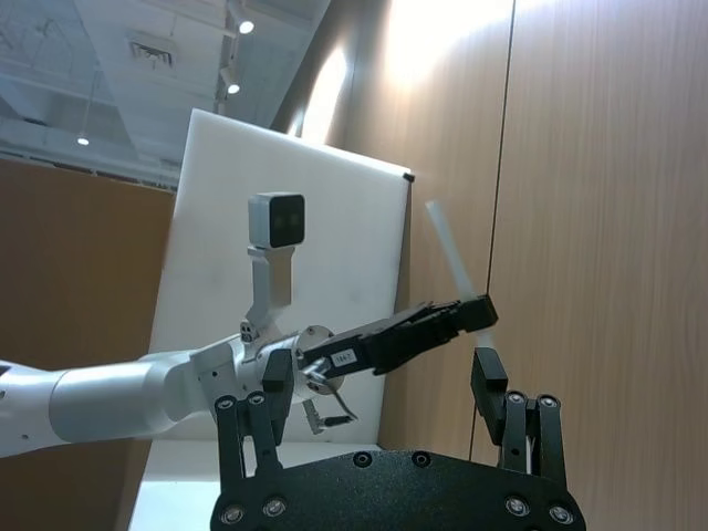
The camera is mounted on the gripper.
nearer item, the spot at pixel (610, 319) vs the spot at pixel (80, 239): the spot at pixel (610, 319)
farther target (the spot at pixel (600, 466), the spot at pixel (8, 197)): the spot at pixel (8, 197)
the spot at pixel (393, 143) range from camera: 1323 mm
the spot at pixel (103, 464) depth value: 834 mm
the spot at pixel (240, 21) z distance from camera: 3356 mm
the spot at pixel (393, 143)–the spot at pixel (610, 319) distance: 930 mm
